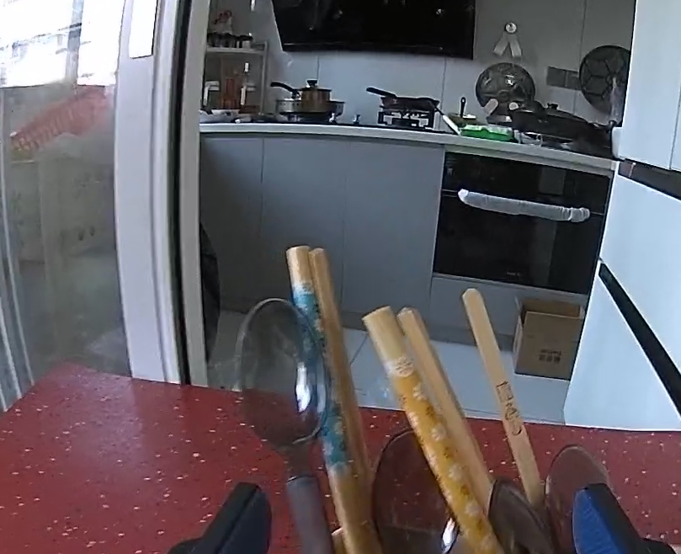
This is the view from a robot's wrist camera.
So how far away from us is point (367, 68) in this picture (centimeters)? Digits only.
223.3
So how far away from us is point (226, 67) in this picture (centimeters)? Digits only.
230.3
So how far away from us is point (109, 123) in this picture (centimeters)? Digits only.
50.1
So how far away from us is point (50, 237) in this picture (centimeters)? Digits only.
63.9
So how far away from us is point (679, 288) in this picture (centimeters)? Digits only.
68.0
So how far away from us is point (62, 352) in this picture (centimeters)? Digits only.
68.5
